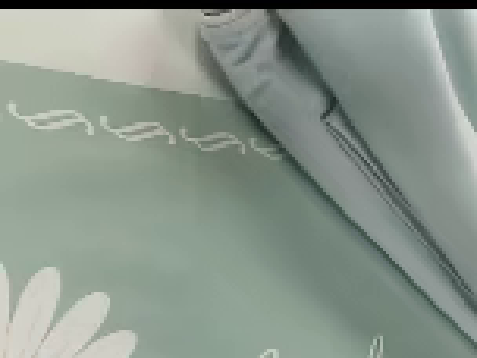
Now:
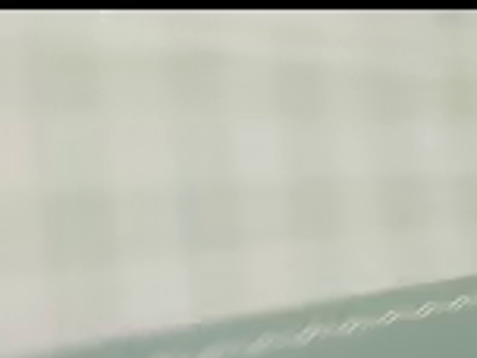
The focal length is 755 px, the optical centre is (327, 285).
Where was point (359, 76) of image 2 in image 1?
out of view
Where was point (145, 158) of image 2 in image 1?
out of view
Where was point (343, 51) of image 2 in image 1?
out of view
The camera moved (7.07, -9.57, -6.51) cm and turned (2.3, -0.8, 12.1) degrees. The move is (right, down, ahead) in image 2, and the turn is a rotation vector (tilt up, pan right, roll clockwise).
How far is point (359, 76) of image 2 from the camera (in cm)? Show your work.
Match in image 1: out of view, so can't triangulate
Depth: about 55.2 cm
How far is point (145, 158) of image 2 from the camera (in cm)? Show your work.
Match in image 1: out of view, so can't triangulate
Depth: about 44.5 cm
